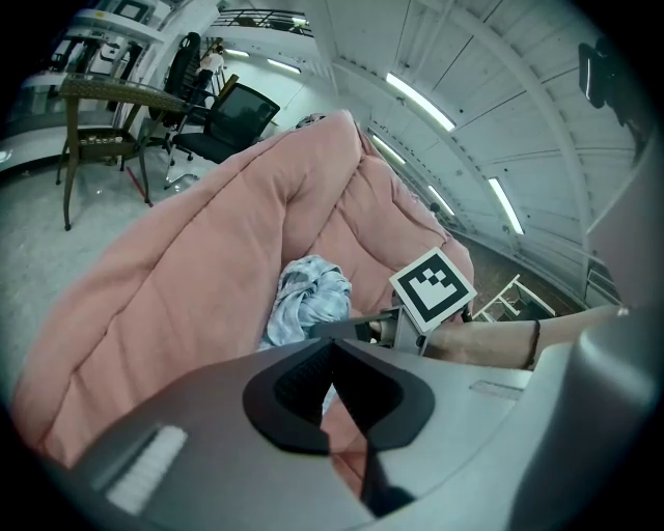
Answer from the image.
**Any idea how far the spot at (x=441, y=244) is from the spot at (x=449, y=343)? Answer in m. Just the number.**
0.426

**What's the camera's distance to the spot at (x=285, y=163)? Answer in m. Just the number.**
0.181

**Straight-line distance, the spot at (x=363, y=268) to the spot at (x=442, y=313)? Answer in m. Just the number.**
0.259

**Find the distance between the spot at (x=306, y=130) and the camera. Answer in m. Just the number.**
0.209

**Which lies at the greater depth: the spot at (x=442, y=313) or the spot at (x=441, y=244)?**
spot at (x=441, y=244)

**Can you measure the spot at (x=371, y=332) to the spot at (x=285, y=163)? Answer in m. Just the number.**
0.236

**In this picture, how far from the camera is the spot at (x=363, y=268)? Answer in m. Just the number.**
0.378

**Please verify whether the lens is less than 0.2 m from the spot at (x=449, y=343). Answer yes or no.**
Yes.

